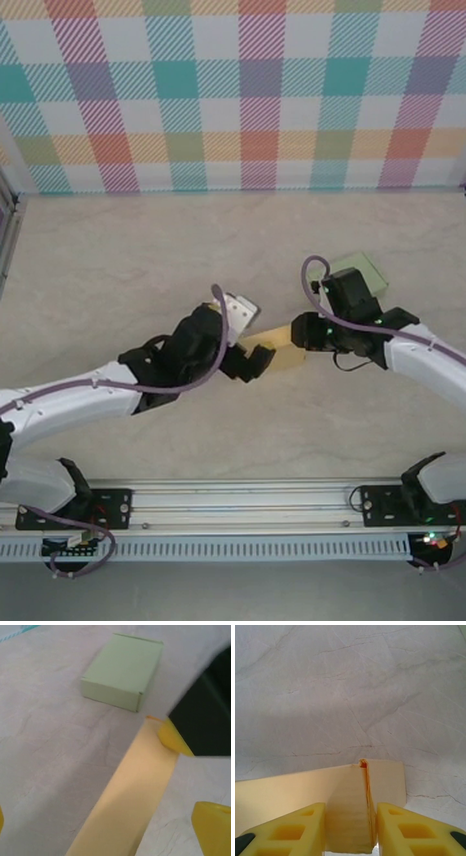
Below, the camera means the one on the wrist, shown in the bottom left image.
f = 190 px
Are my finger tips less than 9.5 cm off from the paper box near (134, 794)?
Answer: yes
